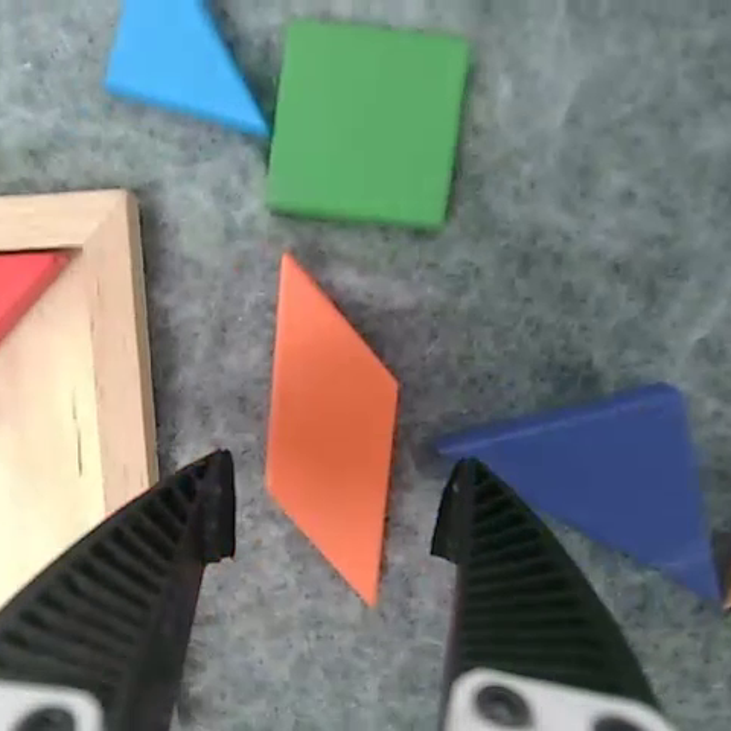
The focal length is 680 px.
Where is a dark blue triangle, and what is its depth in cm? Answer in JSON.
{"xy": [608, 465], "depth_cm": 13.8}
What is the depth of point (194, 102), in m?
0.13
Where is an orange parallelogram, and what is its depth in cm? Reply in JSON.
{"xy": [331, 419], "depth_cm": 13.6}
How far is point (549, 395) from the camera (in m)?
0.14
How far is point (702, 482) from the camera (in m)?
0.15
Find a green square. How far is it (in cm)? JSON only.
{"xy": [367, 121], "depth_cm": 13.1}
